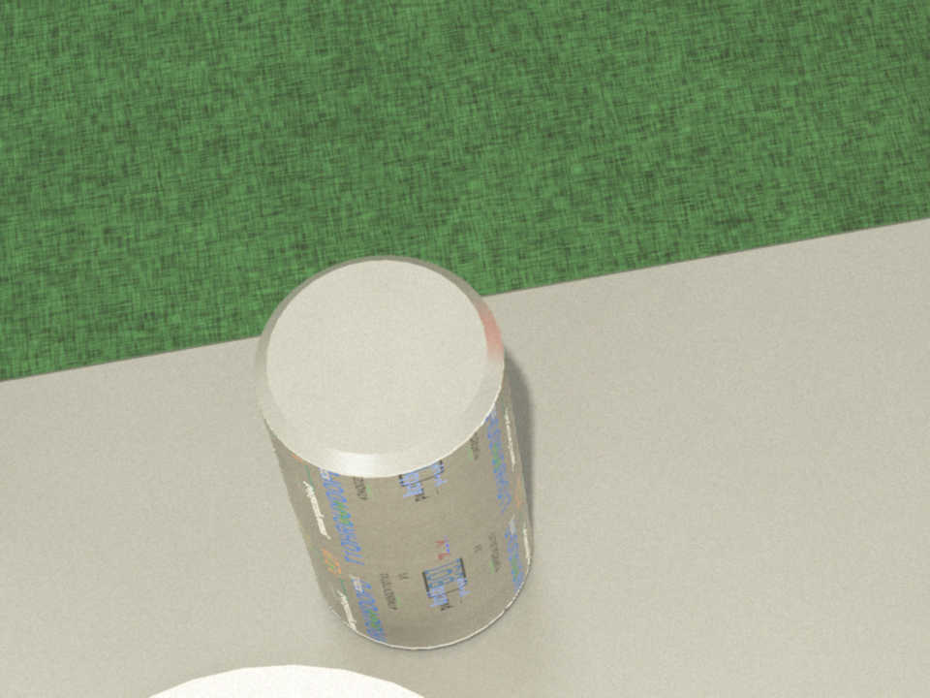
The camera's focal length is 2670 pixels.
How far away does the can at <398, 448> sit from the point where this was shot, in mm? 681
What is the depth value of the point at <211, 441>, in mm? 826
Measured from the camera, is the point at <488, 591> farther than the point at <300, 67>? Answer yes or no. No
